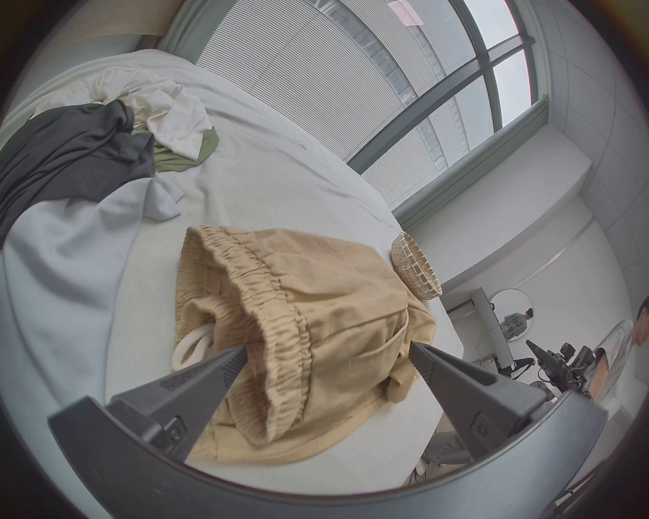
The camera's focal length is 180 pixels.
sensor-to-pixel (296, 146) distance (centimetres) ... 55.8
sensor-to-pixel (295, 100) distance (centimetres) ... 85.6
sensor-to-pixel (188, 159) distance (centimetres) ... 19.3
